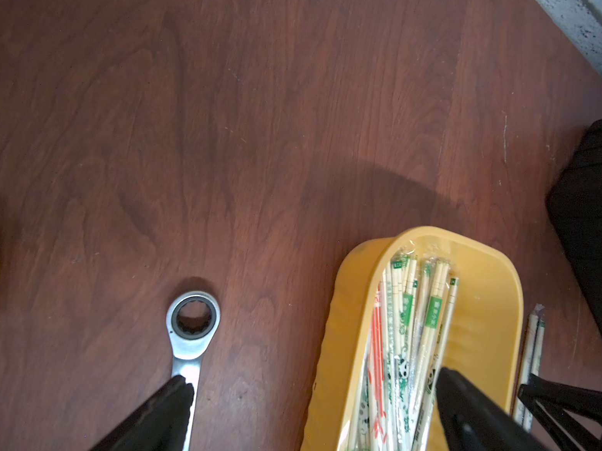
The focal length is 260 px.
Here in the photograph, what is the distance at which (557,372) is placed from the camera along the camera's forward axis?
34.2 centimetres

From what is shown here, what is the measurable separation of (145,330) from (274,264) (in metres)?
0.089

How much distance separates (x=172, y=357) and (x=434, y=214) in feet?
0.821

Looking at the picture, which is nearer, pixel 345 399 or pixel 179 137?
pixel 345 399

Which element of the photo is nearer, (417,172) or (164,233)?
(164,233)

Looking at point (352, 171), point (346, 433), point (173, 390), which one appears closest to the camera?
point (173, 390)

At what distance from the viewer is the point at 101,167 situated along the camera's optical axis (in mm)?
160

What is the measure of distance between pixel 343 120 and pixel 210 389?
216 mm

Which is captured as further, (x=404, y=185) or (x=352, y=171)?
(x=404, y=185)

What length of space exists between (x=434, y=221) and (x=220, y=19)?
0.788ft

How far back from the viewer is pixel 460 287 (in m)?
0.242

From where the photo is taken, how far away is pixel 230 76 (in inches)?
7.32

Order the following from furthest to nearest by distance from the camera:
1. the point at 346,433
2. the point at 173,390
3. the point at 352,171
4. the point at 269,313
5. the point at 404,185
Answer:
the point at 404,185, the point at 352,171, the point at 269,313, the point at 346,433, the point at 173,390

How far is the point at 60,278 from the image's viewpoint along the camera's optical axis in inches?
6.05

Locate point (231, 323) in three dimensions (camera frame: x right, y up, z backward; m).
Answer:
(-0.048, -0.065, -0.186)

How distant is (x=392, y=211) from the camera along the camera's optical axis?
0.773 feet

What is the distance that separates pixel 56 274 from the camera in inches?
6.03

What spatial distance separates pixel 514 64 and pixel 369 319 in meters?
0.360

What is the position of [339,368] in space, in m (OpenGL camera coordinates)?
(0.025, -0.086, -0.163)

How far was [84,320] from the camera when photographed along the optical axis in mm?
157

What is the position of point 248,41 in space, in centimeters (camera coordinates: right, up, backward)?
(-3.7, 12.3, -19.0)

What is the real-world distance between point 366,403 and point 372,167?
0.188 metres

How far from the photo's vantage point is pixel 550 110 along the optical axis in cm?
33.1
